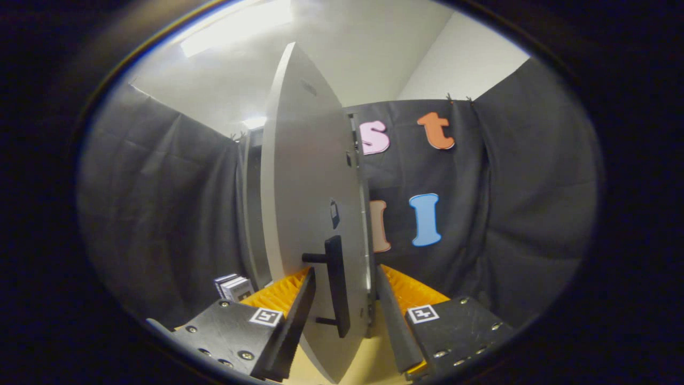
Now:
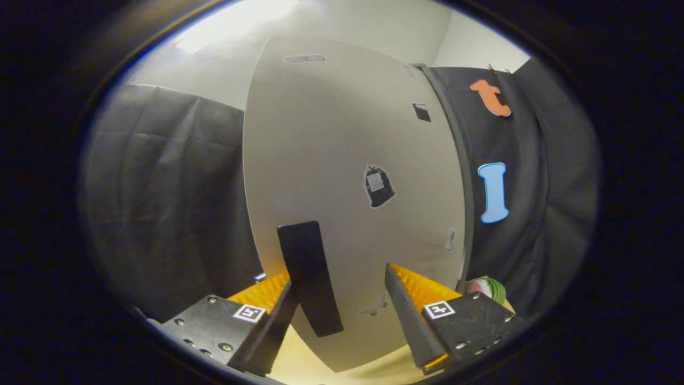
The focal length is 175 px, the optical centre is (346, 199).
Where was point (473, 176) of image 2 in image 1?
[403, 205]
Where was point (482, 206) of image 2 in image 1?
[413, 231]
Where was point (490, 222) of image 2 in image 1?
[421, 246]
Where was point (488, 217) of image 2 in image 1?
[419, 242]
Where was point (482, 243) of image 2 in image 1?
[418, 263]
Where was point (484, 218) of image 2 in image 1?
[415, 242]
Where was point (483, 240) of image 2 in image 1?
[419, 260]
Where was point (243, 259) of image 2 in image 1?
[205, 262]
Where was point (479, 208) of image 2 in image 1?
[410, 234]
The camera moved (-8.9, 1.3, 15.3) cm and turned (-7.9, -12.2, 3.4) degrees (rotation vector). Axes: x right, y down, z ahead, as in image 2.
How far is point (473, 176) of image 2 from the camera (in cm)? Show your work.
Match in image 1: (403, 205)
Lens distortion: too large to triangulate
Estimated depth ≈ 60.0 cm
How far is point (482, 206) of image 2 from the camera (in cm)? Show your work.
Match in image 1: (413, 231)
Lens distortion: too large to triangulate
Estimated depth ≈ 59.5 cm
